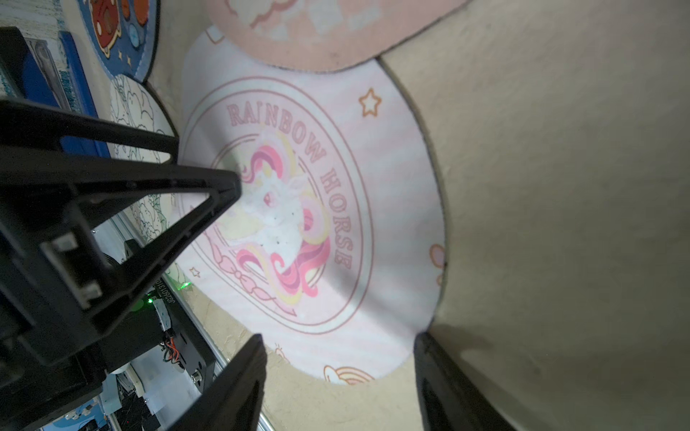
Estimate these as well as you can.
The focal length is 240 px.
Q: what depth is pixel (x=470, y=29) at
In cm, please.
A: About 6.4 centimeters.
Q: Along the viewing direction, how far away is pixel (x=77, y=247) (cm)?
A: Around 9.1 centimeters.
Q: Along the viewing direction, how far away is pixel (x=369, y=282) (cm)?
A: Somewhere near 10.6 centimeters.
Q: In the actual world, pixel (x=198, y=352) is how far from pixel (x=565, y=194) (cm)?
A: Approximately 29.7 centimeters.
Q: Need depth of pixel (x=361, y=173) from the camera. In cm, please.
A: Roughly 9.3 centimeters.
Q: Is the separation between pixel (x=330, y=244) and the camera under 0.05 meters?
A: No.
